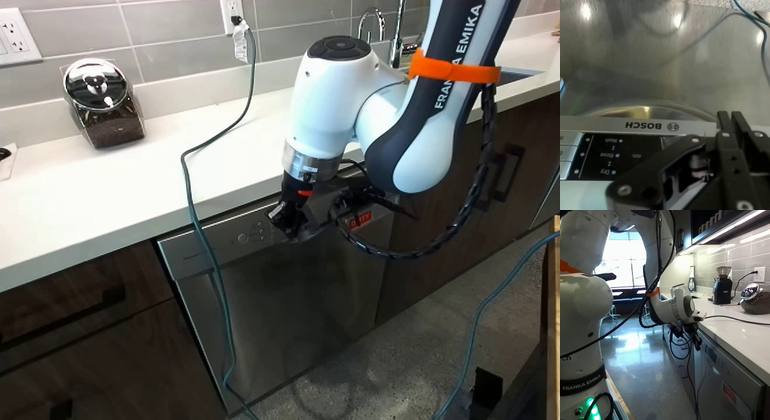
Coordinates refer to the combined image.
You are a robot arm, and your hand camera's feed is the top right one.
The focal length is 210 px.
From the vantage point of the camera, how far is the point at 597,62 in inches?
13.97

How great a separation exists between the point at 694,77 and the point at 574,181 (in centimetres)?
22.4

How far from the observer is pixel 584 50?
1.264ft

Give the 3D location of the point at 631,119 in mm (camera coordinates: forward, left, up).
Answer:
(217, 33, -15)

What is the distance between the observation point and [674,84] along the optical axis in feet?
1.03

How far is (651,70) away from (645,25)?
228mm

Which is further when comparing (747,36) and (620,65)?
(747,36)

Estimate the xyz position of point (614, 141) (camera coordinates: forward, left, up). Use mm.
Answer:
(198, 45, -33)

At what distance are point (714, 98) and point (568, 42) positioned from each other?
11.37 inches

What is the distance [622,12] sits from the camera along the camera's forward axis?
1.986 feet

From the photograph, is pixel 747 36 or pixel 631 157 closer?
pixel 631 157

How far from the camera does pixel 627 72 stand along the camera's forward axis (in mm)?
335

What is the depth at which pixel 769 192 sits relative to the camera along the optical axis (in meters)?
0.08

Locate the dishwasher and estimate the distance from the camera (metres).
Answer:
[676,74], 0.340 metres

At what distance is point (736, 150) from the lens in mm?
102

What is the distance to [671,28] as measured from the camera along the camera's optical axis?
51.9 centimetres

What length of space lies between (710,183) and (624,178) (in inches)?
1.44

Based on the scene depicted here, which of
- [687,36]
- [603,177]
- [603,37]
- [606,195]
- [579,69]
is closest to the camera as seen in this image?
[606,195]
